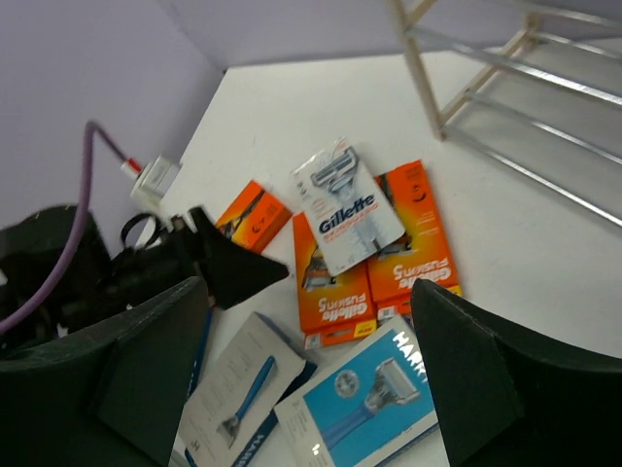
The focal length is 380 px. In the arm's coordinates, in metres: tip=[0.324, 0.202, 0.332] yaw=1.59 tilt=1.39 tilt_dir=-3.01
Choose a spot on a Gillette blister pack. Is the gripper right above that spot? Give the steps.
Gillette blister pack: pixel (353, 219)
Where the gripper would land: (461, 377)
Gap right in the image ≈ -0.091 m
Gap up in the image ≈ 0.192 m
Image right, in the arm's axes = (cos(yaw), sin(yaw)) = (cos(1.59), sin(1.59)) = (-0.019, 1.000)
Image up, in the arm's axes = (-sin(yaw), cos(yaw)) = (-1.000, -0.019)
Move = gap right × image right + gap up × image up = -0.091 × (-0.019, 1.000) + 0.192 × (-1.000, -0.019) = (-0.190, -0.095) m
Target = tip + move = (0.324, 0.202) + (-0.190, -0.095) = (0.134, 0.107) m
Length of the move = √((-0.190)² + (-0.095)²) = 0.212 m
Lined up (within 0.02 m)? 0.212 ≥ 0.02, so no
